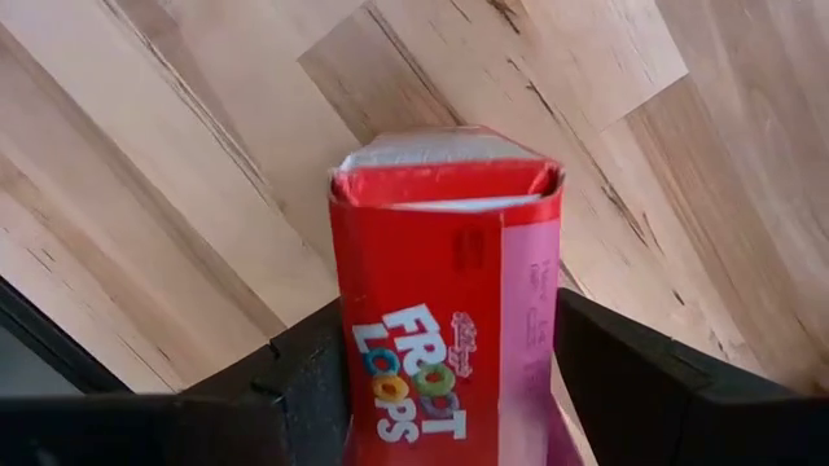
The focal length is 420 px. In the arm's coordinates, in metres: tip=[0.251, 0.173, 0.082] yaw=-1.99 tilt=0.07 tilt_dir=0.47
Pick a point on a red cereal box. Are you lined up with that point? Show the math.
Red cereal box: pixel (447, 193)
Where the gripper would land: (462, 304)
Offset right in the image ≈ -0.005 m
Offset up in the image ≈ 0.036 m
Image right, in the arm's axes = (cos(yaw), sin(yaw)) = (cos(-1.99), sin(-1.99)) = (-0.407, -0.913)
Image up, in the arm's axes = (-sin(yaw), cos(yaw)) = (0.913, -0.407)
Move = offset right · image right + offset up · image up = -0.005 · (-0.407, -0.913) + 0.036 · (0.913, -0.407) = (0.035, -0.010) m
Goal = tip + move = (0.251, 0.173) + (0.035, -0.010) = (0.286, 0.163) m
Distance to move = √(0.035² + (-0.010)²) = 0.036 m
Lined up (within 0.02 m)? 0.036 ≥ 0.02, so no
